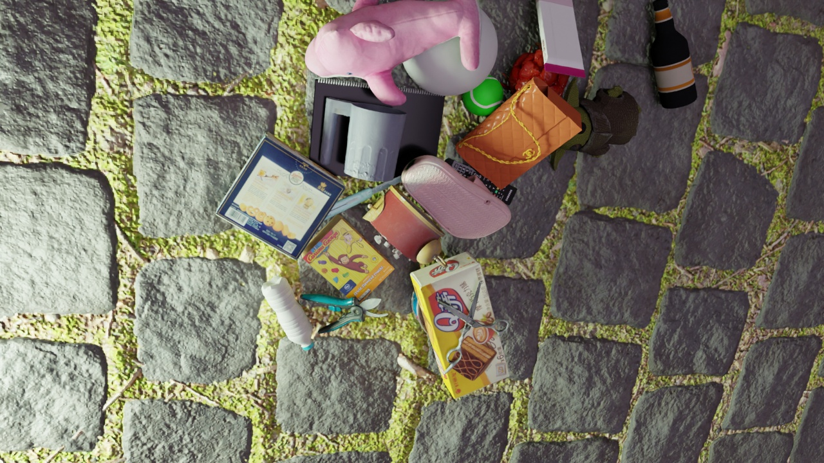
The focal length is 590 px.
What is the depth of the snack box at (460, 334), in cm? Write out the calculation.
Opposite edges: (440, 260), (486, 386)
Actual span ~ 22.8 cm
Span in pixels = sqrt((486 - 440)**2 + (386 - 260)**2) = 134 px
Distance = focal length * actual span / span in pixels = 590 * 22.8 / 134 = 100.4 cm
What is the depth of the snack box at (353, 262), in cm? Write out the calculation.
Opposite edges: (316, 233), (374, 289)
Actual span ~ 13.3 cm
Span in pixels = sqrt((374 - 316)**2 + (289 - 233)**2) = 81 px
Distance = focal length * actual span / span in pixels = 590 * 13.3 / 81 = 96.9 cm
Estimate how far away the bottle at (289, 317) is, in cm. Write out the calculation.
Opposite edges: (270, 279), (309, 348)
Actual span ~ 13.2 cm
Span in pixels = sqrt((309 - 270)**2 + (348 - 279)**2) = 79 px
Distance = focal length * actual span / span in pixels = 590 * 13.2 / 79 = 98.6 cm
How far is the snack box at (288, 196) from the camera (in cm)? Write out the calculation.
Opposite edges: (307, 158), (255, 237)
Actual span ~ 14.6 cm
Span in pixels = sqrt((307 - 255)**2 + (237 - 158)**2) = 95 px
Distance = focal length * actual span / span in pixels = 590 * 14.6 / 95 = 90.7 cm
